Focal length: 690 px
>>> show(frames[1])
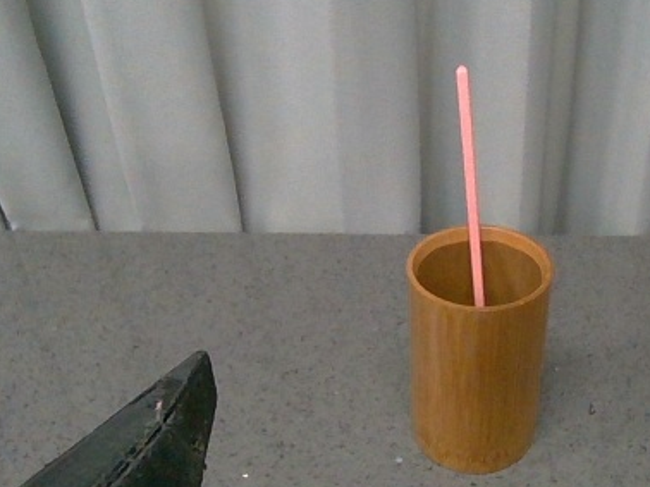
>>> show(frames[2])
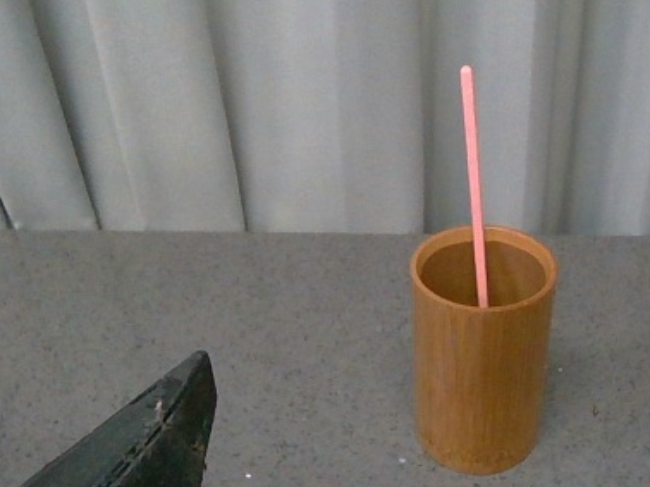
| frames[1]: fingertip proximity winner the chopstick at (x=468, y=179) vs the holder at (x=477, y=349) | The holder |
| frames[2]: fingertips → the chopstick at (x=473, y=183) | 31 centimetres |
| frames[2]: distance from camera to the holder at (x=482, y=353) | 36 centimetres |
